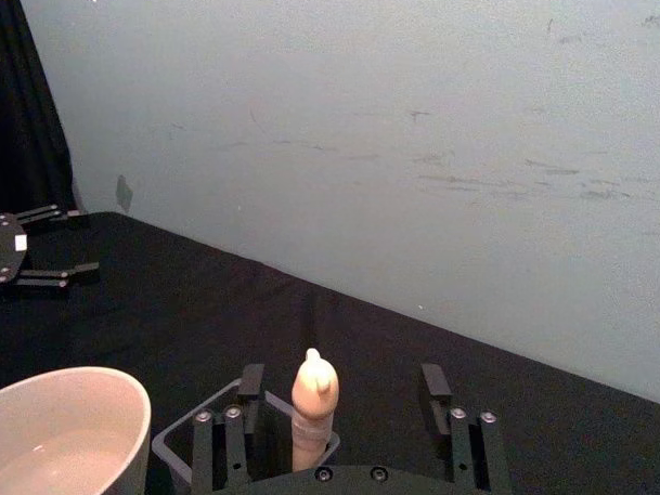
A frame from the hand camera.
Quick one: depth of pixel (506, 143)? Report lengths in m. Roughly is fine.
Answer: Measured from the camera, pixel (506, 143) is 0.36 m away.
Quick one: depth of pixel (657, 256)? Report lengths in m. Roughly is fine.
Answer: Measured from the camera, pixel (657, 256) is 0.32 m away.
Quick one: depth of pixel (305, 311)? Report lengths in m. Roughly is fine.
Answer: Measured from the camera, pixel (305, 311) is 0.49 m away.
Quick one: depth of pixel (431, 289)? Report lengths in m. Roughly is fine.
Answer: Measured from the camera, pixel (431, 289) is 0.46 m away.
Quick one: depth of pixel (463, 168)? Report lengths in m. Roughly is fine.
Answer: Measured from the camera, pixel (463, 168) is 0.39 m away.
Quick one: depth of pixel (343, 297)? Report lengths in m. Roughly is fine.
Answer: Measured from the camera, pixel (343, 297) is 0.51 m away.
